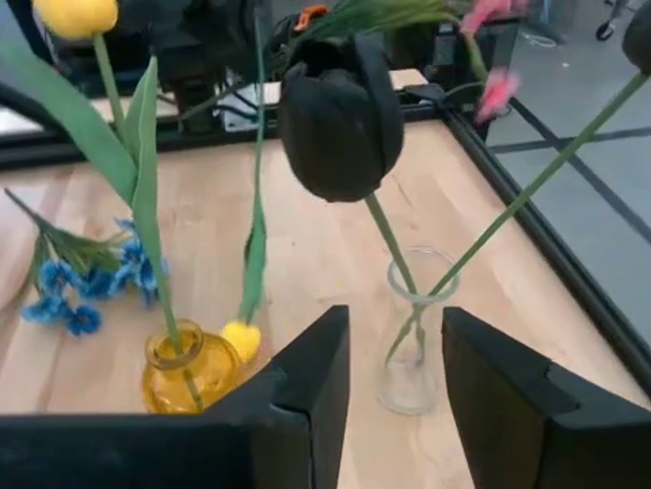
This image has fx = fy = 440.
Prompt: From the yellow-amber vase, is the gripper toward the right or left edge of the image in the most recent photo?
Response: Right

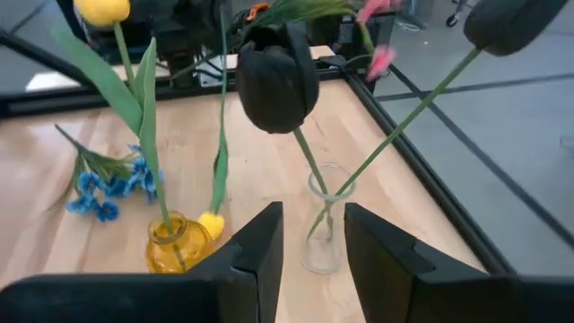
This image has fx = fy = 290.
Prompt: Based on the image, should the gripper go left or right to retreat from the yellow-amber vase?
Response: Right

